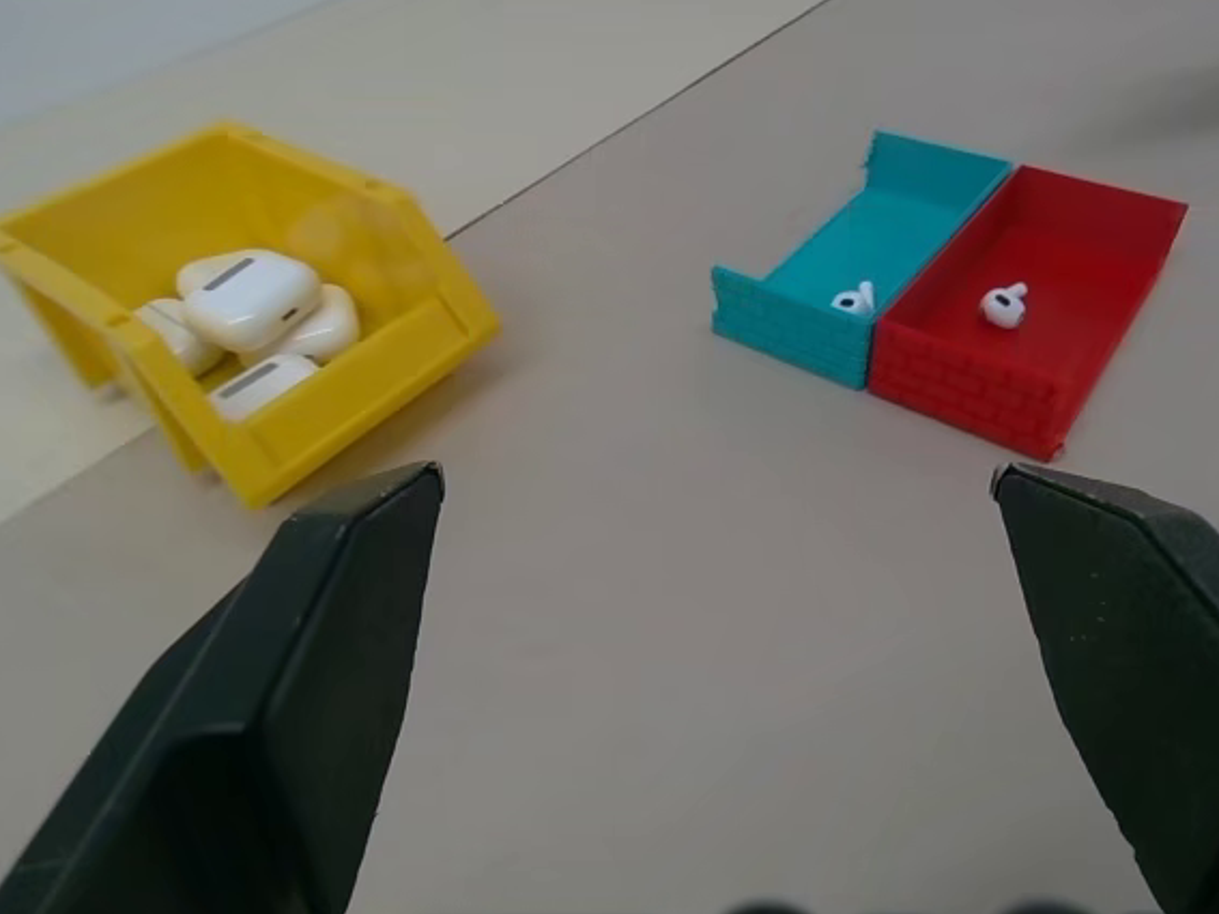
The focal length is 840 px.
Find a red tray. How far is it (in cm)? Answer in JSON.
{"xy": [1086, 246], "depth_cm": 37.5}
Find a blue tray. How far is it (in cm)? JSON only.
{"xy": [925, 188], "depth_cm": 40.8}
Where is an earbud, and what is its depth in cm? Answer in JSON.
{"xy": [1000, 306], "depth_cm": 33.5}
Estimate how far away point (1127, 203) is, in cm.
35.8
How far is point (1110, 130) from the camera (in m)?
0.456
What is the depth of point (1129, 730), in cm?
7.5
